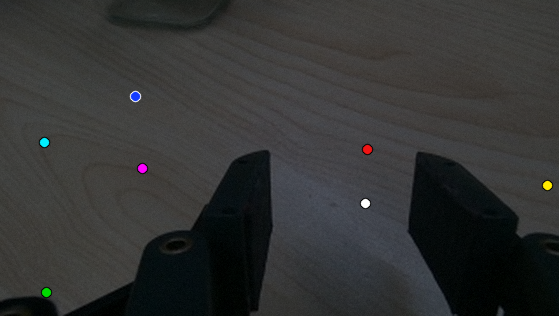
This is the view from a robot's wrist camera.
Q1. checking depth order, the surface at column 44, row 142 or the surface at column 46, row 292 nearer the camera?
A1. The surface at column 46, row 292

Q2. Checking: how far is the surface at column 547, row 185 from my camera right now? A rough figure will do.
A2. Approximately 13 cm

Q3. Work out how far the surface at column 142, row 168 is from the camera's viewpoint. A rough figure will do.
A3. Approximately 15 cm

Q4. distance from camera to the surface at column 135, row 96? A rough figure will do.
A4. Approximately 18 cm

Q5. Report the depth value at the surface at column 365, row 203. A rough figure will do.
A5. Approximately 13 cm

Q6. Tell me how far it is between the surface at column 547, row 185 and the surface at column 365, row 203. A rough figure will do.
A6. Approximately 7 cm

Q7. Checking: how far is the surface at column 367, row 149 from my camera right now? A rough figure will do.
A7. Approximately 15 cm

